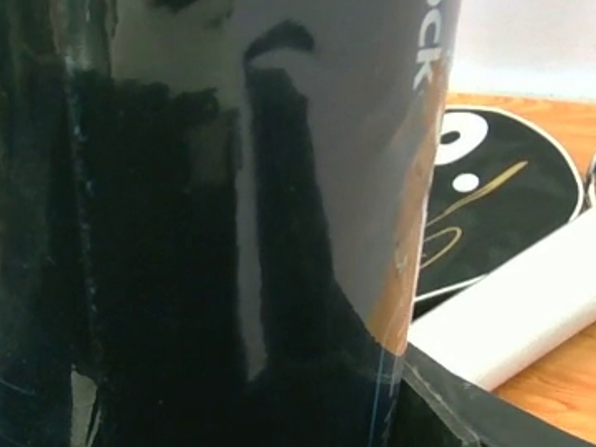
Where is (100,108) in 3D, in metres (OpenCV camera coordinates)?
(-0.017, -0.010, 0.060)

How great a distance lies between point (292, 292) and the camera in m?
0.073

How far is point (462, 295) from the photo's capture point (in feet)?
1.647

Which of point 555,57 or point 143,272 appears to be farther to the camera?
point 555,57

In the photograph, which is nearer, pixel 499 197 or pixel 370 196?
pixel 370 196

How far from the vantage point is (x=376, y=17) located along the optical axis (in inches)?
2.56

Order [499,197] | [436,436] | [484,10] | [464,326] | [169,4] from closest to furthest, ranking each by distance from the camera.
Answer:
[169,4] → [436,436] → [464,326] → [499,197] → [484,10]

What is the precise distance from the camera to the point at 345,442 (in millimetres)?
89

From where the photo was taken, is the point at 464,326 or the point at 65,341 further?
the point at 464,326

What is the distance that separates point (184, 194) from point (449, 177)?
2.002 ft

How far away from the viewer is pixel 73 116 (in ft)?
0.197

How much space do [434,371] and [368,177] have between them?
49mm

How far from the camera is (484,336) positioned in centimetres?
47.5

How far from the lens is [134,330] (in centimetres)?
7.0

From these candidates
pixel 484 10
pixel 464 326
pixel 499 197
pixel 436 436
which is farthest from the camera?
pixel 484 10

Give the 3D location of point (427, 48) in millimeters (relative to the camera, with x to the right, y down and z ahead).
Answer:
(12, -17, 73)

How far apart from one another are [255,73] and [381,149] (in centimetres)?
1.7

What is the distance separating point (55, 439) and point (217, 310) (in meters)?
0.027

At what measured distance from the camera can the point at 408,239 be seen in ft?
0.276

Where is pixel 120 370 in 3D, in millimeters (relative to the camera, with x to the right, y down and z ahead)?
(-19, 15, 72)

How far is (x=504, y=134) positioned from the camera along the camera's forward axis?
67.8 cm

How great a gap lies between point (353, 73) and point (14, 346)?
4.5 cm

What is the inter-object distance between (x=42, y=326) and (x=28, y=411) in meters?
0.013
